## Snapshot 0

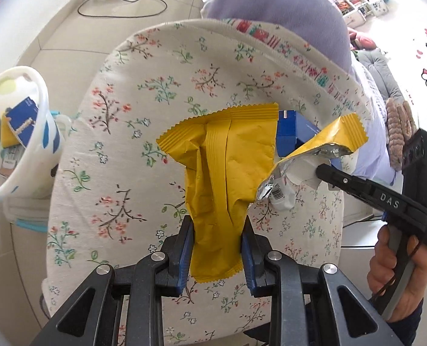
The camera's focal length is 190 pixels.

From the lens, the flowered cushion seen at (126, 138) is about 18.6 centimetres away.
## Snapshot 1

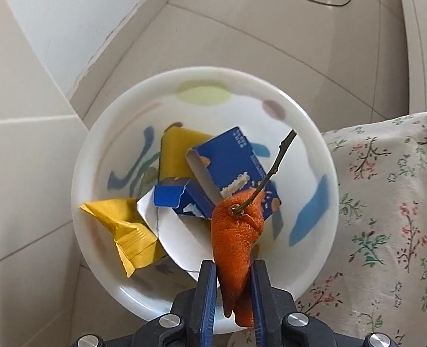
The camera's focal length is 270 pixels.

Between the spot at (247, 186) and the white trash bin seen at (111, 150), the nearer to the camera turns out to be the white trash bin seen at (111, 150).
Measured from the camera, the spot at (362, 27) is 69.5 centimetres away.
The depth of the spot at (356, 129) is 30.2 centimetres.
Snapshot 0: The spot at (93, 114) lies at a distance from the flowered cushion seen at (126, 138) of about 5.1 centimetres.
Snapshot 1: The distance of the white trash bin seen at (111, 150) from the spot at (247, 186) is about 12.3 centimetres.
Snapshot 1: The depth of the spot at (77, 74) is 39.4 centimetres.
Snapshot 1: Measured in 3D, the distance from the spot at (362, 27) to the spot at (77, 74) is 83.8 centimetres.
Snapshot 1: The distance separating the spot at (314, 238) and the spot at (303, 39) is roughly 62.0 centimetres.
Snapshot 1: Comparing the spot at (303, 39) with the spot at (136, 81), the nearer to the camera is the spot at (136, 81).
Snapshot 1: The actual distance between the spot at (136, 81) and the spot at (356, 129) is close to 42.1 centimetres.
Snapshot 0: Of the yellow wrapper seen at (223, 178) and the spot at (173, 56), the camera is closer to the yellow wrapper seen at (223, 178).
